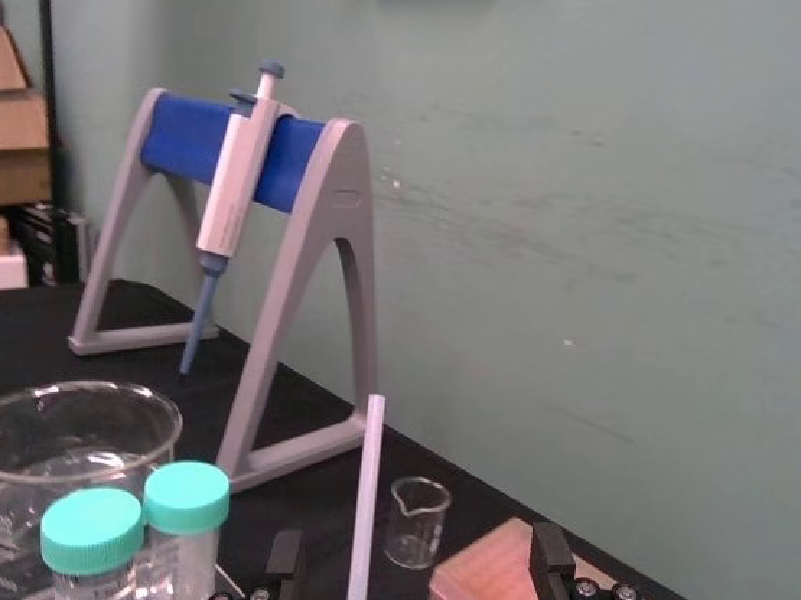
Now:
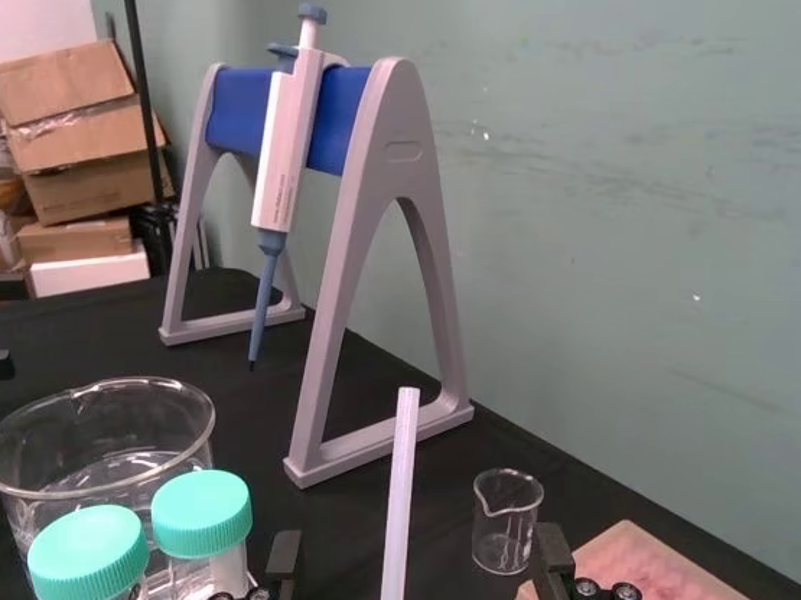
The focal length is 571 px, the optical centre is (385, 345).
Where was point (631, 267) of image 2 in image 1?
[516, 312]
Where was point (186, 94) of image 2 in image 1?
[82, 98]
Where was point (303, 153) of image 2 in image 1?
[253, 188]
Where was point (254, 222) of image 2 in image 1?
[200, 245]
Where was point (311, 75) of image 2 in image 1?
[266, 122]
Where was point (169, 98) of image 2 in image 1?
[65, 99]
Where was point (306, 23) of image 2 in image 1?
[265, 76]
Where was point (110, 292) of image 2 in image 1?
[7, 296]
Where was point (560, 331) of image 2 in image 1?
[452, 364]
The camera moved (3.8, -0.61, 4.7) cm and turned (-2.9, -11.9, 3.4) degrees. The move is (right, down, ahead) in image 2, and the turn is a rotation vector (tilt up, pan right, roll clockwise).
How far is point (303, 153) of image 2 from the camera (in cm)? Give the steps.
Match in image 1: (253, 188)
Lens distortion: small
With the camera's turn undone = (253, 188) rotated by (2.9, 11.9, -3.4) degrees = (363, 166)
Shift in x = 363 - 303 = 60 px
Pixels from centre = 363 - 385 = -22 px
Depth = (focal length * move right - pixels from centre * move ahead) / shift = (571 * 3.8 - (-22) * 4.7) / 60 = (2169.8 - (-103.4)) / 60 = 2273.2 / 60 = 37.9 cm
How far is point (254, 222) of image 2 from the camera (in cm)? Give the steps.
Match in image 1: (200, 245)
Lens distortion: small
With the camera's turn undone = (200, 245) rotated by (2.9, 11.9, -3.4) degrees = (317, 227)
Shift in x = 317 - 254 = 63 px
Pixels from centre = 317 - 385 = -68 px
Depth = (focal length * move right - pixels from centre * move ahead) / shift = (571 * 3.8 - (-68) * 4.7) / 63 = (2169.8 - (-319.6)) / 63 = 2489.4 / 63 = 39.5 cm
